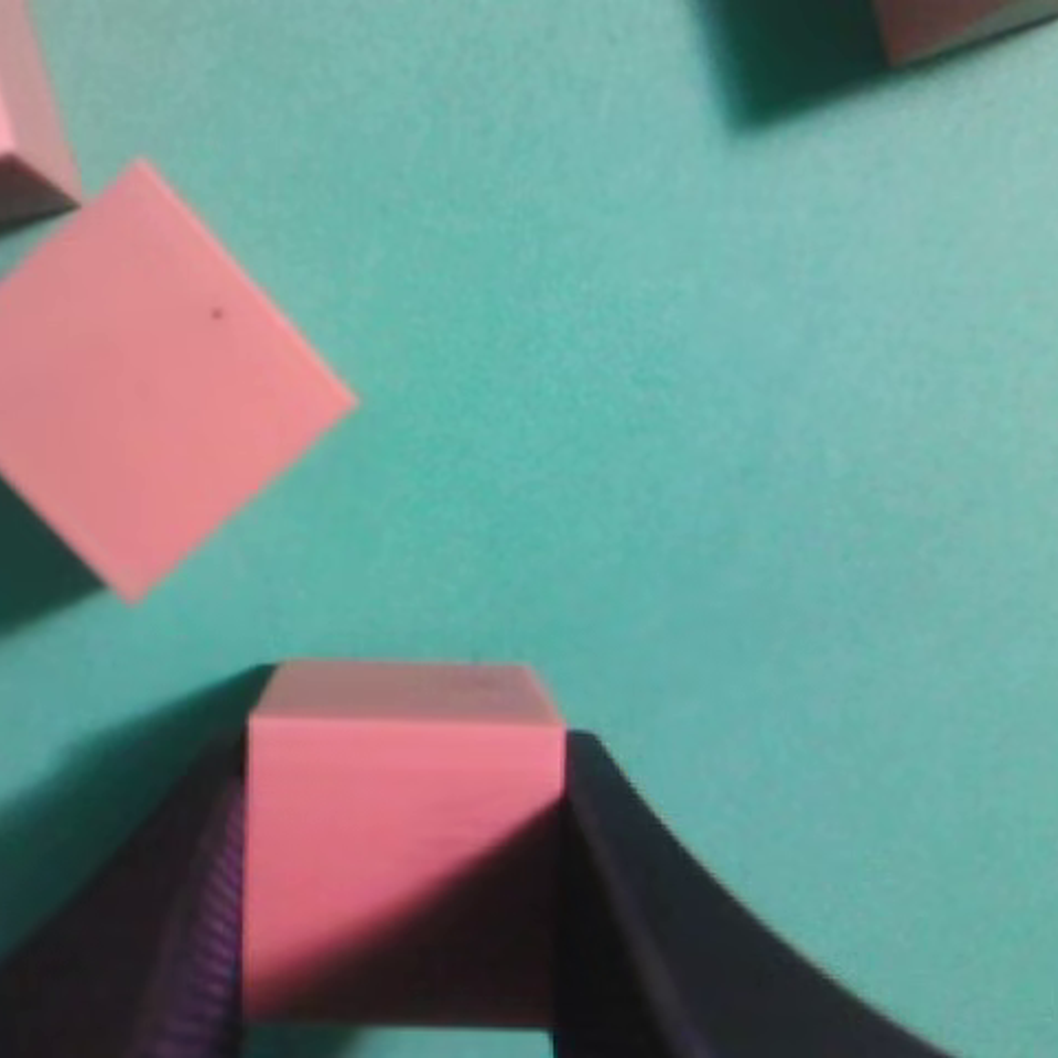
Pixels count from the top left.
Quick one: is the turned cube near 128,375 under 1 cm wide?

No.

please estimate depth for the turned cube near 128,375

Approximately 101 mm.

